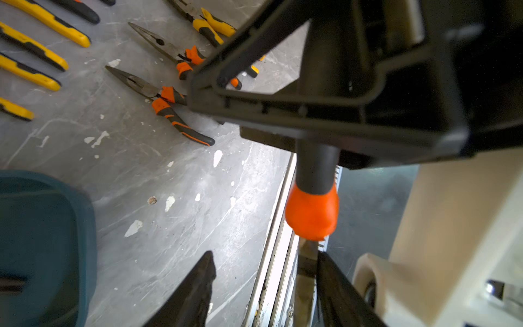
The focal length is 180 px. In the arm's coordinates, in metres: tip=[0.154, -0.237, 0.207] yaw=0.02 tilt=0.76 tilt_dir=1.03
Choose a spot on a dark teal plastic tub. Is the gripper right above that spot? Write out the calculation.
Dark teal plastic tub: pixel (48, 229)
Going straight down, the gripper lands at: (203, 214)
Gap right in the image ≈ -0.163 m
Gap up in the image ≈ -0.005 m
Image right, in the arm's axes = (cos(yaw), sin(yaw)) = (cos(0.02), sin(0.02)) = (1.000, 0.020)
Image up, in the arm's axes = (-sin(yaw), cos(yaw)) = (-0.020, 1.000)
Move = gap right × image right + gap up × image up = -0.163 × (1.000, 0.020) + (-0.005) × (-0.020, 1.000) = (-0.163, -0.008) m
Goal = tip + move = (0.154, -0.237) + (-0.163, -0.008) = (-0.009, -0.245) m
Distance to move = √((-0.163)² + (-0.008)²) = 0.163 m
Lined up (within 0.02 m)? 0.163 ≥ 0.02, so no
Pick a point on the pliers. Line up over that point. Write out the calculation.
Pliers: pixel (166, 94)
Going straight down, the gripper lands at: (203, 214)
Gap right in the image ≈ -0.059 m
Gap up in the image ≈ 0.158 m
Image right, in the arm's axes = (cos(yaw), sin(yaw)) = (cos(0.02), sin(0.02)) = (1.000, 0.020)
Image up, in the arm's axes = (-sin(yaw), cos(yaw)) = (-0.020, 1.000)
Move = gap right × image right + gap up × image up = -0.059 × (1.000, 0.020) + 0.158 × (-0.020, 1.000) = (-0.062, 0.157) m
Goal = tip + move = (0.154, -0.237) + (-0.062, 0.157) = (0.092, -0.080) m
Distance to move = √((-0.062)² + 0.157²) = 0.169 m
Already lined up (within 0.02 m)? 0.169 ≥ 0.02, so no
